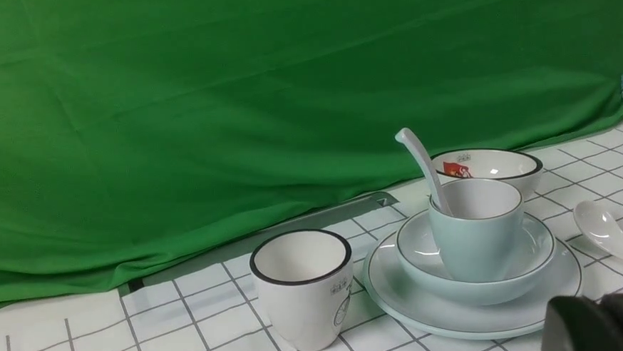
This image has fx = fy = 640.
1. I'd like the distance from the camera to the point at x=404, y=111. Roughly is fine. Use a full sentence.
The scene depth at the point at x=404, y=111 is 71 cm.
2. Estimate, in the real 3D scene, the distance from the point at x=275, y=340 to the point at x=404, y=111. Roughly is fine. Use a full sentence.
The Euclidean distance from the point at x=275, y=340 to the point at x=404, y=111 measures 31 cm.
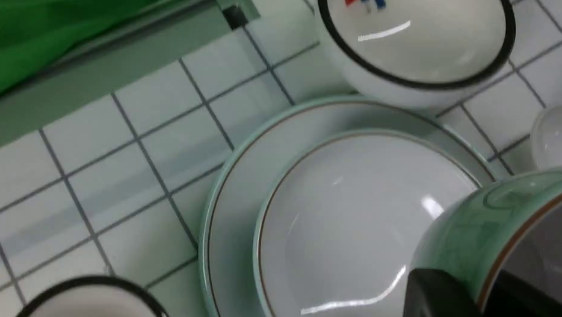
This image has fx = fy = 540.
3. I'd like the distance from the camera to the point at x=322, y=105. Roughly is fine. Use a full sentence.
The scene depth at the point at x=322, y=105 is 32 cm.
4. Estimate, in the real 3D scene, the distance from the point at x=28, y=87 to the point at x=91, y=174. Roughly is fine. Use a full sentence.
The Euclidean distance from the point at x=28, y=87 to the point at x=91, y=174 measures 7 cm.
